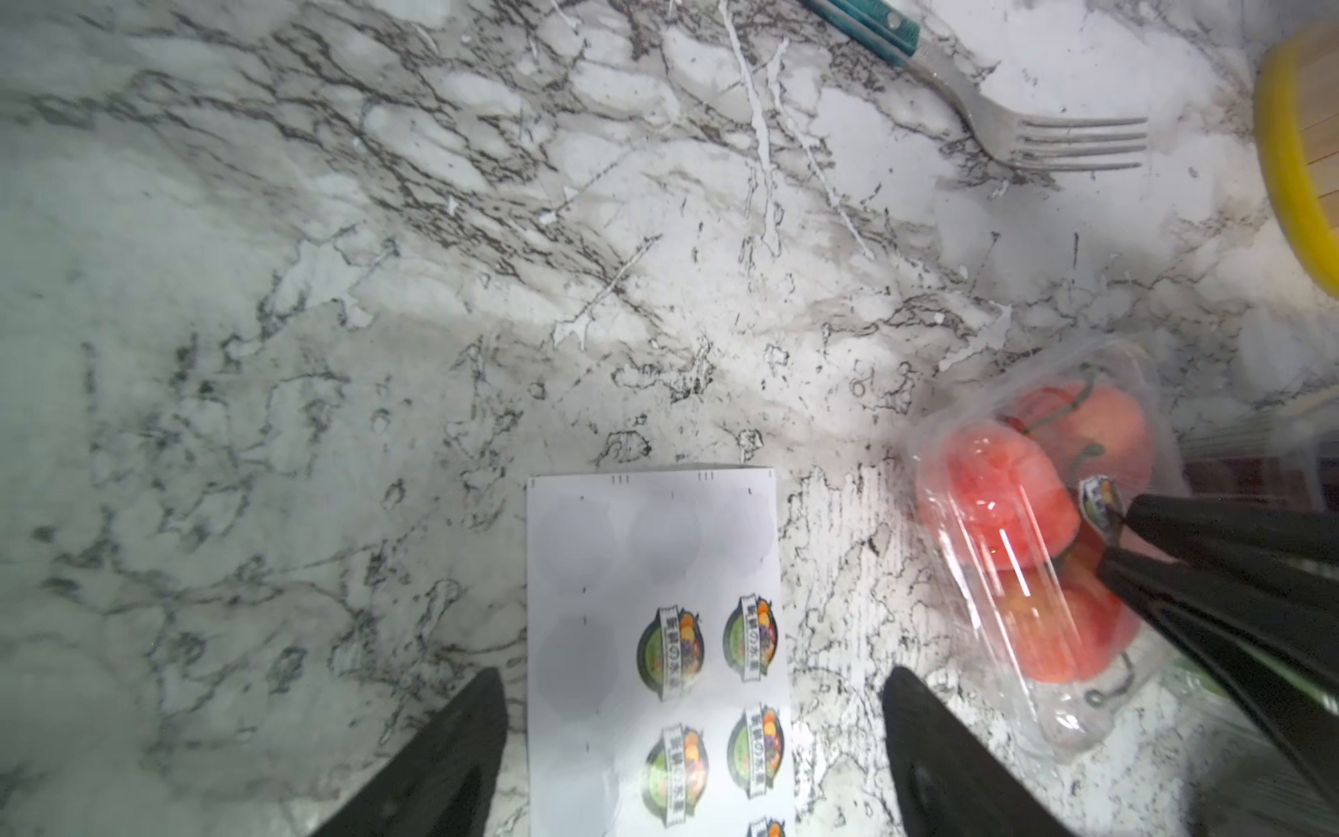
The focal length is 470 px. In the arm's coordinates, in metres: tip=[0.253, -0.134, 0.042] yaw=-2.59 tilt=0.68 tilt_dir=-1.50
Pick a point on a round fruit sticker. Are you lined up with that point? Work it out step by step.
Round fruit sticker: at (671, 649)
Going straight down, the gripper lands at: (642, 641)
Error right in the image ≈ 0.009 m
Error up in the image ≈ -0.003 m
Image right, in the arm's axes = (cos(yaw), sin(yaw)) = (cos(-2.59), sin(-2.59)) = (-0.852, -0.524)
Image up, in the arm's axes = (-sin(yaw), cos(yaw)) = (0.524, -0.852)
Move = error right × image right + error up × image up = 0.009 × (-0.852, -0.524) + (-0.003) × (0.524, -0.852) = (-0.009, -0.002) m
Target = tip + move = (0.253, -0.134) + (-0.009, -0.002) = (0.244, -0.136) m
Length of the move = √((-0.009)² + (-0.002)²) = 0.009 m
Lined up (within 0.02 m)? 0.009 < 0.02, so yes
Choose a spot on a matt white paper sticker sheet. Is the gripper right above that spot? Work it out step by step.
Matt white paper sticker sheet: at (657, 725)
Going straight down, the gripper lands at: (642, 641)
Error right in the image ≈ 0.005 m
Error up in the image ≈ -0.021 m
Image right, in the arm's axes = (cos(yaw), sin(yaw)) = (cos(-2.59), sin(-2.59)) = (-0.852, -0.524)
Image up, in the arm's axes = (-sin(yaw), cos(yaw)) = (0.524, -0.852)
Move = error right × image right + error up × image up = 0.005 × (-0.852, -0.524) + (-0.021) × (0.524, -0.852) = (-0.015, 0.015) m
Target = tip + move = (0.253, -0.134) + (-0.015, 0.015) = (0.238, -0.119) m
Length of the move = √((-0.015)² + 0.015²) = 0.021 m
Lined up (within 0.02 m)? 0.021 ≥ 0.02, so no
